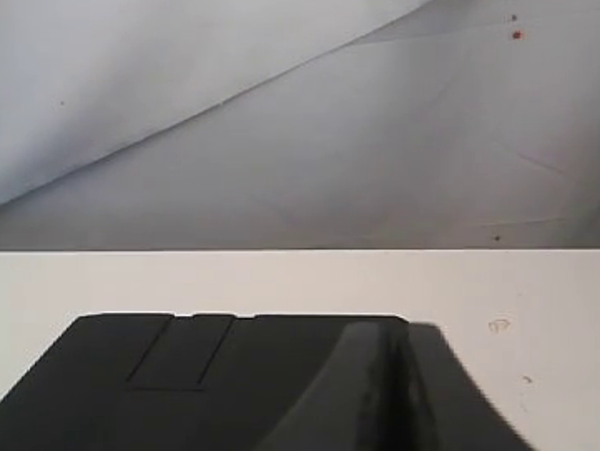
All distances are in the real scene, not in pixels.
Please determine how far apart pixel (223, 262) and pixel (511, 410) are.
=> 30.7 cm
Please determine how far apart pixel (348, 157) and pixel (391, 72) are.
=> 11.1 cm
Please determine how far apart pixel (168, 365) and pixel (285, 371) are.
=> 6.6 cm
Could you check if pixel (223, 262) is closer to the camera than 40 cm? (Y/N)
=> N
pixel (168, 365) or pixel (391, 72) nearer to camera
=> Pixel (168, 365)
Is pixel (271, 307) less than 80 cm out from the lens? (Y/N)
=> Y
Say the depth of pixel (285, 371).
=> 44.7 cm
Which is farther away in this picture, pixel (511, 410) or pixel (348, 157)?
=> Pixel (348, 157)
